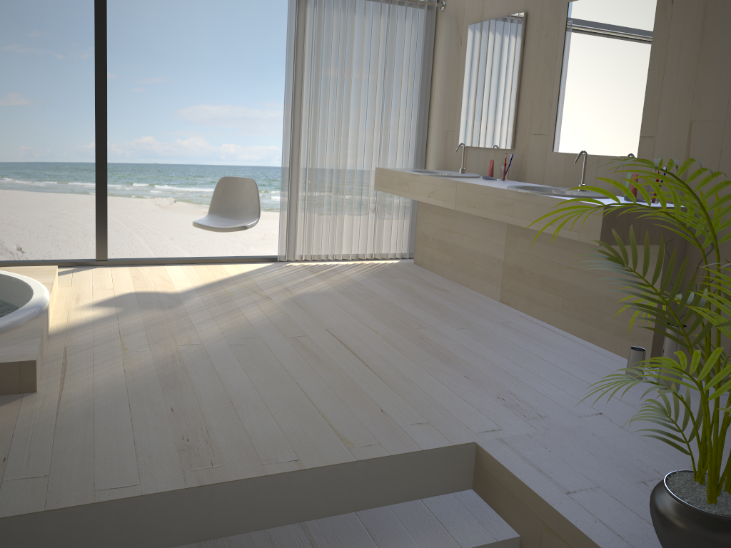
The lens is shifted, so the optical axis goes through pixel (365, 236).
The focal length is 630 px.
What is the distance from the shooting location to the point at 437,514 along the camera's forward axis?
2.02 m

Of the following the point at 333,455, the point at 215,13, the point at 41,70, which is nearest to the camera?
the point at 333,455

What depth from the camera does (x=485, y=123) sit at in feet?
14.5

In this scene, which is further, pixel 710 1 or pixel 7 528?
pixel 710 1

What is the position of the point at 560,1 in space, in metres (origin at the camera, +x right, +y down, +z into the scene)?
(1.15, -1.39, 3.74)

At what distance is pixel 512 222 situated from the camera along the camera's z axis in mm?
3307

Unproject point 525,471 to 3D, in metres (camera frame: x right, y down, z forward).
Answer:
(0.50, 0.74, 1.98)

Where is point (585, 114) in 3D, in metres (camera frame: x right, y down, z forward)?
(1.24, -0.68, 3.56)

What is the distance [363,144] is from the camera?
4.89m

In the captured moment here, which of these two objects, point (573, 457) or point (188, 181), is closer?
point (573, 457)

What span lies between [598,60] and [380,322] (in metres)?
1.87

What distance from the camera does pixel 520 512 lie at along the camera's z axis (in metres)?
1.93

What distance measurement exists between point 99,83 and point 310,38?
4.89 feet

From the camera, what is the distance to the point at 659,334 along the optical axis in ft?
9.78

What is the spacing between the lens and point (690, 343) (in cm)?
151

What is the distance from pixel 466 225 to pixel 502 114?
0.79 meters

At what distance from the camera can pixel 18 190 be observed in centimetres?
1307

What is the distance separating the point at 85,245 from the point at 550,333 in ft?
41.5

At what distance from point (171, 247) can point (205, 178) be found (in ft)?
5.91

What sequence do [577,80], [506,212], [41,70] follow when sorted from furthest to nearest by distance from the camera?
[41,70]
[577,80]
[506,212]

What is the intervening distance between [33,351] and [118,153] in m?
12.4

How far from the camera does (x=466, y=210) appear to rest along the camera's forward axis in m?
3.71

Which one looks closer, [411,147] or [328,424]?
[328,424]
